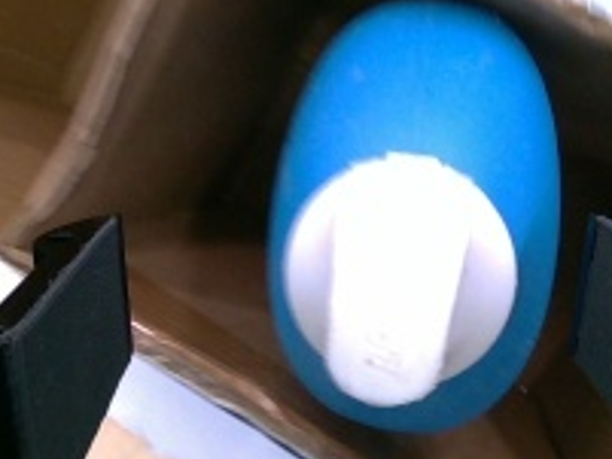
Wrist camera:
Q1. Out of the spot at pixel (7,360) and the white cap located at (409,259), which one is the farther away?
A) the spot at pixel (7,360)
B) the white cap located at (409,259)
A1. B) the white cap located at (409,259)

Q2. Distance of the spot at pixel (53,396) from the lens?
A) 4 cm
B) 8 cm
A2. B) 8 cm

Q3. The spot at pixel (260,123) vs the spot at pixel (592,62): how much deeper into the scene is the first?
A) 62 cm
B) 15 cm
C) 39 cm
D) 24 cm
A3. B) 15 cm

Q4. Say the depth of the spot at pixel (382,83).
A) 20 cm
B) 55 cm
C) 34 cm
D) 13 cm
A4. D) 13 cm

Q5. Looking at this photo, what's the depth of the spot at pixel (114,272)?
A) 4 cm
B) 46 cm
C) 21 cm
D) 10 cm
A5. D) 10 cm

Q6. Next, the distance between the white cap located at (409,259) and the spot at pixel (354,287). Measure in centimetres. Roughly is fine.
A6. 1 cm.

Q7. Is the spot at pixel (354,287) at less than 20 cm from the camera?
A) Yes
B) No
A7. A) Yes

